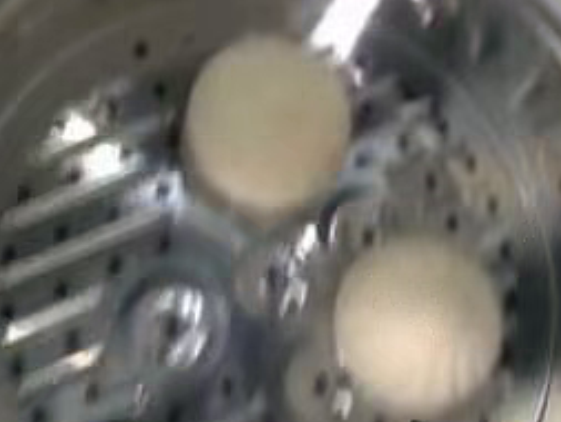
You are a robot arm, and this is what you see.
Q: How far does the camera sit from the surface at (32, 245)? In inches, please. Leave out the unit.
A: 12.4
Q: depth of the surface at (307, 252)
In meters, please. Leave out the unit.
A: 0.342
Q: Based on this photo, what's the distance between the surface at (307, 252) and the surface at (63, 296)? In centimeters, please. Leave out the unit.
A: 11.3
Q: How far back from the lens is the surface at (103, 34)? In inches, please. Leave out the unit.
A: 13.7
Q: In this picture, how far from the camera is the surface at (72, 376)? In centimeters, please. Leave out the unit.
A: 30.4
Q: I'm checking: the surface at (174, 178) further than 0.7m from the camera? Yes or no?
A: no
